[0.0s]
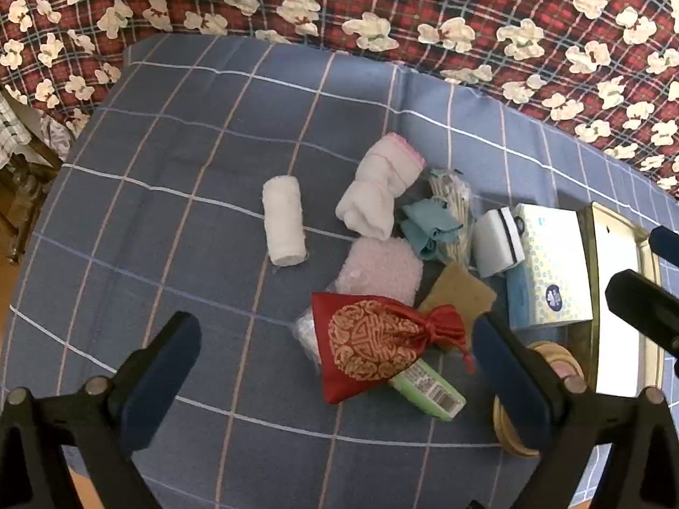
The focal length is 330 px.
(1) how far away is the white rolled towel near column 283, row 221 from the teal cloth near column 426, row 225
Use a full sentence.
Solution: A string stretched from the teal cloth near column 426, row 225 to the white rolled towel near column 283, row 221 would measure 12.7 centimetres.
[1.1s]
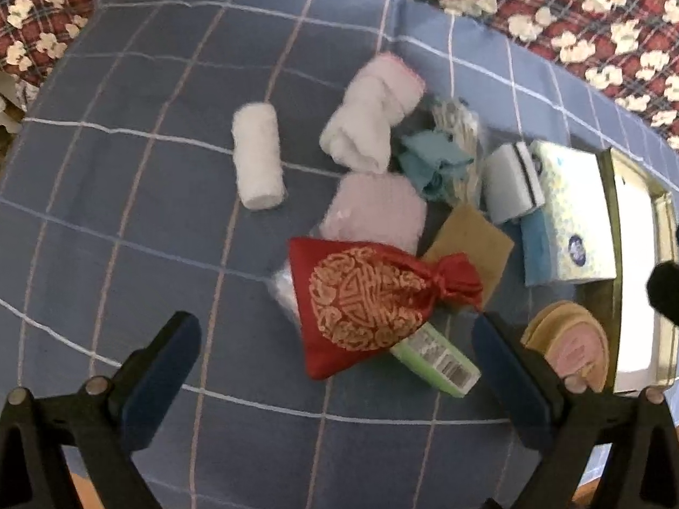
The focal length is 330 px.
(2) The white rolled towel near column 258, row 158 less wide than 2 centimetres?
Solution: no
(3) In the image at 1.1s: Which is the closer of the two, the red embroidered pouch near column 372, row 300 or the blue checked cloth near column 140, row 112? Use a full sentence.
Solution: When the red embroidered pouch near column 372, row 300 and the blue checked cloth near column 140, row 112 are compared by distance to the camera, the closer is the red embroidered pouch.
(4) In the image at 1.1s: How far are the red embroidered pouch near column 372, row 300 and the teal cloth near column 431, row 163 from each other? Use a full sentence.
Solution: The 3D distance between the red embroidered pouch near column 372, row 300 and the teal cloth near column 431, row 163 comes to 11.3 centimetres.
